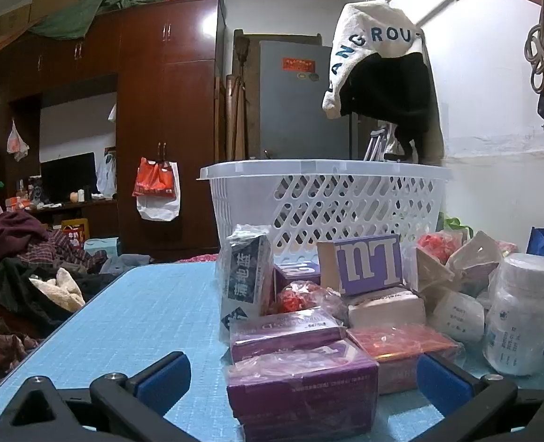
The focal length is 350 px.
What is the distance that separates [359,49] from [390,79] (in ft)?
0.64

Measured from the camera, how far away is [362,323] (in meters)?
0.21

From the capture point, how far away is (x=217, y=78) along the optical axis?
2.58 m

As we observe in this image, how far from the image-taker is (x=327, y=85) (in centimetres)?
283.5

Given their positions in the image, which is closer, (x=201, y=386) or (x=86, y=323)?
(x=201, y=386)

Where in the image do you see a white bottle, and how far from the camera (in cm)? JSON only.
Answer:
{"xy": [523, 315], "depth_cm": 15.9}

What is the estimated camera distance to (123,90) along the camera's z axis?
8.021ft

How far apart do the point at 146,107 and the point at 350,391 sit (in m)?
2.72

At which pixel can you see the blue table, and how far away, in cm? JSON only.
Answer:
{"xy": [139, 318], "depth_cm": 29.7}

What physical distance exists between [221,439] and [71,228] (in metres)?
2.87

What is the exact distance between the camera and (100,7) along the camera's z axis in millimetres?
2322

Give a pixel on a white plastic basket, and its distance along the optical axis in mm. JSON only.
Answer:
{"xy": [327, 200], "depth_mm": 338}

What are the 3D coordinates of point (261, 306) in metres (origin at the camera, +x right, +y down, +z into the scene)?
(-0.007, 0.054, 0.217)

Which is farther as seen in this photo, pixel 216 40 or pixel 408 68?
pixel 216 40

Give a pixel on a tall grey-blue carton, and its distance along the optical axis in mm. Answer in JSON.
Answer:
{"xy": [247, 280], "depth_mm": 216}

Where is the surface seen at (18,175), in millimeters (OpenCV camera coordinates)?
(-2358, -519, 2621)

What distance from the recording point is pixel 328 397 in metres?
0.13

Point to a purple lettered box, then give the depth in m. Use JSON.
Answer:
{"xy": [367, 264], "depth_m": 0.238}

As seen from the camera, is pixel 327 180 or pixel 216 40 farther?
pixel 216 40

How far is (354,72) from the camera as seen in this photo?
4.502 ft

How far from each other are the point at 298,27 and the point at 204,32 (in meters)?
0.98

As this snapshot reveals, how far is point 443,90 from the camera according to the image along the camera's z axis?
52.70 inches
